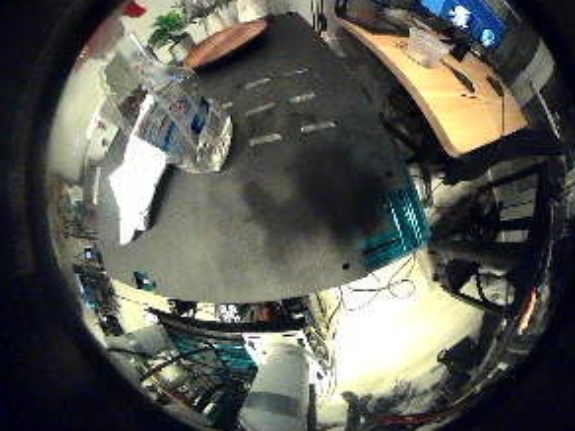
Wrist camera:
point <383, 290> to point <375, 219> depth separation = 28.6 in.
point <280, 311> to point <349, 162> depth separation = 18.4 in.
point <219, 85> to point <201, 158> depth separation = 2.5 in.
point <408, 233> depth (from camera) = 6.2 in.
